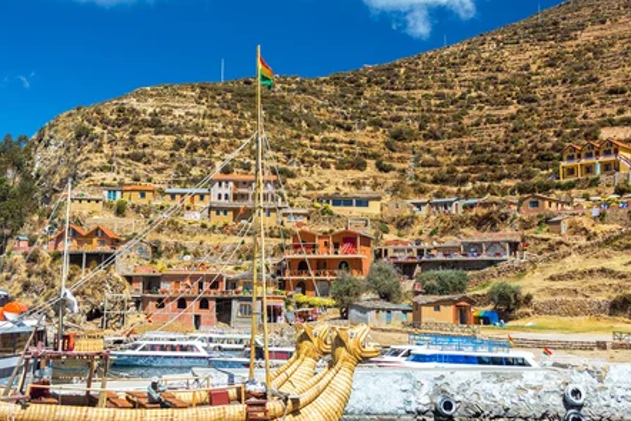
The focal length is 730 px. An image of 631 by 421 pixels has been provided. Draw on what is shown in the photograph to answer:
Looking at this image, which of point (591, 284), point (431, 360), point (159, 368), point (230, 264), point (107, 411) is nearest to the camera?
point (107, 411)

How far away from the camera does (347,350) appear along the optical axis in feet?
77.2

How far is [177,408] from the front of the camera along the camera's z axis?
20360 mm

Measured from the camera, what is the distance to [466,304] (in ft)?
160

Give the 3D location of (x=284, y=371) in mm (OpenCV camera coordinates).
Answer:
(-1044, 5439, 24764)

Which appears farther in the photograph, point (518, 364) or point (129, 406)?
point (518, 364)

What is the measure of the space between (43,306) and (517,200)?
205 ft

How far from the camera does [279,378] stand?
24.3 metres

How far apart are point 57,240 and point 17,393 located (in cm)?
5327

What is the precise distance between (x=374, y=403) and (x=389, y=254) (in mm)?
41543

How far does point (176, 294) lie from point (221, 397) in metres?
36.9

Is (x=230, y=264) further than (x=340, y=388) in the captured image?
Yes

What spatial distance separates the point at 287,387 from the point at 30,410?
787 centimetres

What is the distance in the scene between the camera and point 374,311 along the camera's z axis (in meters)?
50.1

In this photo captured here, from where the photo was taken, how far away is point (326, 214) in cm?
7876

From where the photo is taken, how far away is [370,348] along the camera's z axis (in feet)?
78.6

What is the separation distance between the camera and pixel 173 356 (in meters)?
42.9

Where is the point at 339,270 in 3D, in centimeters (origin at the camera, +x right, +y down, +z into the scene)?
(207, 533, 6534)

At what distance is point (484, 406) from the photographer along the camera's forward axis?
26.6 meters

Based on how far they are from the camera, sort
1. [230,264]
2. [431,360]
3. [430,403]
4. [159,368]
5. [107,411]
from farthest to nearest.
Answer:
[230,264]
[159,368]
[431,360]
[430,403]
[107,411]

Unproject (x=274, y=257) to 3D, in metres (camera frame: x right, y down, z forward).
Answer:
(-3.80, 4.38, 67.95)

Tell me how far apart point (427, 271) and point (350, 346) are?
127 ft

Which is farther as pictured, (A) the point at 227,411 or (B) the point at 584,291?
(B) the point at 584,291
